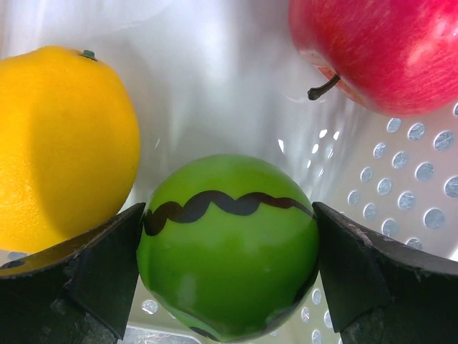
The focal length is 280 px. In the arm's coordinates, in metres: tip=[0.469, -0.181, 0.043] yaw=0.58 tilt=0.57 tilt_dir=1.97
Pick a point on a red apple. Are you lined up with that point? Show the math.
Red apple: pixel (388, 51)
Going straight down, the gripper lands at: (228, 207)
Offset right in the picture ≈ 0.047 m
Offset up in the picture ≈ 0.074 m
Picture right, in the arm's axes = (cos(yaw), sin(yaw)) = (cos(0.58), sin(0.58)) = (0.836, 0.548)
Picture up, in the arm's axes = (-sin(yaw), cos(yaw)) = (-0.548, 0.836)
Move = offset right * picture right + offset up * picture up = 0.047 * (0.836, 0.548) + 0.074 * (-0.548, 0.836) = (-0.001, 0.088) m
Target = tip + move = (0.469, -0.181) + (-0.001, 0.088) = (0.468, -0.093) m
Length of the move = sqrt((-0.001)^2 + 0.088^2) = 0.088 m
Lined up (within 0.02 m)? 0.088 >= 0.02, so no
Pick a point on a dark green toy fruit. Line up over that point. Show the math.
Dark green toy fruit: pixel (227, 251)
Going straight down, the gripper lands at: (228, 207)
Offset right in the picture ≈ -0.006 m
Offset up in the picture ≈ 0.011 m (as if seen from straight overhead; perspective puts the point's pixel below the landing spot)
Picture right, in the arm's axes = (cos(yaw), sin(yaw)) = (cos(0.58), sin(0.58)) = (0.836, 0.548)
Picture up, in the arm's axes = (-sin(yaw), cos(yaw)) = (-0.548, 0.836)
Move = offset right * picture right + offset up * picture up = -0.006 * (0.836, 0.548) + 0.011 * (-0.548, 0.836) = (-0.011, 0.006) m
Target = tip + move = (0.469, -0.181) + (-0.011, 0.006) = (0.458, -0.175) m
Length of the move = sqrt((-0.011)^2 + 0.006^2) = 0.013 m
Lined up to begin with (within 0.02 m)? 0.013 < 0.02, so yes
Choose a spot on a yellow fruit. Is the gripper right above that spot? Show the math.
Yellow fruit: pixel (70, 136)
Going straight down, the gripper lands at: (228, 207)
Offset right in the picture ≈ -0.059 m
Offset up in the picture ≈ 0.047 m
Picture right, in the arm's axes = (cos(yaw), sin(yaw)) = (cos(0.58), sin(0.58)) = (0.836, 0.548)
Picture up, in the arm's axes = (-sin(yaw), cos(yaw)) = (-0.548, 0.836)
Move = offset right * picture right + offset up * picture up = -0.059 * (0.836, 0.548) + 0.047 * (-0.548, 0.836) = (-0.075, 0.007) m
Target = tip + move = (0.469, -0.181) + (-0.075, 0.007) = (0.394, -0.174) m
Length of the move = sqrt((-0.075)^2 + 0.007^2) = 0.075 m
Lined up (within 0.02 m)? 0.075 >= 0.02, so no
